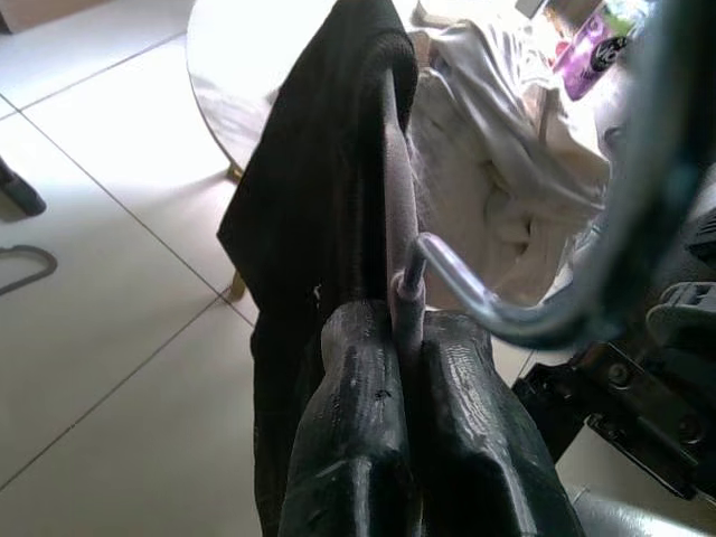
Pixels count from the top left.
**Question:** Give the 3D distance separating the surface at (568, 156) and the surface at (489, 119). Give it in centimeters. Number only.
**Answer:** 8.4

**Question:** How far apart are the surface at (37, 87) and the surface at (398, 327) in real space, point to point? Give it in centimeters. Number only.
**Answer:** 109.8

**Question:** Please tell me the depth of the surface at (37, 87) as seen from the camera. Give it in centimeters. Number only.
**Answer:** 88.5

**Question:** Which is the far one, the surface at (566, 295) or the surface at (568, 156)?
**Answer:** surface at (568, 156)

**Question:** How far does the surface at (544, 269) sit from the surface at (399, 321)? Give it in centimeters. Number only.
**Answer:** 50.5

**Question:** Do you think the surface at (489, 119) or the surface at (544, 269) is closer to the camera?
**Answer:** surface at (489, 119)

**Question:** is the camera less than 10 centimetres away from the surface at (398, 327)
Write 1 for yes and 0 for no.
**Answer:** 1

